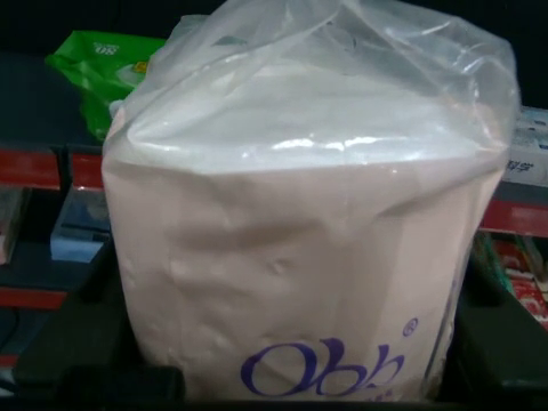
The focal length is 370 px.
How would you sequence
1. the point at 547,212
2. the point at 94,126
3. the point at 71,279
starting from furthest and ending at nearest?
1. the point at 71,279
2. the point at 547,212
3. the point at 94,126

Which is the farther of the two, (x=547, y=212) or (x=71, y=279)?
(x=71, y=279)

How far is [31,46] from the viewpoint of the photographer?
1.420 feet

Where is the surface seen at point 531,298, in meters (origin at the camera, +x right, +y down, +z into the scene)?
(0.576, 0.210, 0.905)

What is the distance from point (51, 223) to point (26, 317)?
39.2 centimetres

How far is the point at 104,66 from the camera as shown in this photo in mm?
301

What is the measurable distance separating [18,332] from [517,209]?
1099mm

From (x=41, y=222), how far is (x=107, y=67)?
0.559 meters

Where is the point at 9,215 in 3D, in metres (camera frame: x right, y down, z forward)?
(-0.508, 0.019, 0.687)

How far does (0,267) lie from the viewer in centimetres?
67.0

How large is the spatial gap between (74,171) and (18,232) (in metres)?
0.461

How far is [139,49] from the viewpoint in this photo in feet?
1.053

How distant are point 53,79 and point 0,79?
0.054 m

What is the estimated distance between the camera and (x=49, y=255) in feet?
2.305

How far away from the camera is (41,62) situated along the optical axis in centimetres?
43.2

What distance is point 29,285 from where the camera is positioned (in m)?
0.667

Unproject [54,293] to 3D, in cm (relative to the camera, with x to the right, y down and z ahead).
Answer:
(-41.2, 16.5, 67.6)

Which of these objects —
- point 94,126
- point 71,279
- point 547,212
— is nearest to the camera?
point 94,126

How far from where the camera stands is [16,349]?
911 millimetres

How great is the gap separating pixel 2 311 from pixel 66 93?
2.678 ft

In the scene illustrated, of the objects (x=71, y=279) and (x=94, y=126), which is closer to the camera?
(x=94, y=126)

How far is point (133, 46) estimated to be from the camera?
0.322 metres
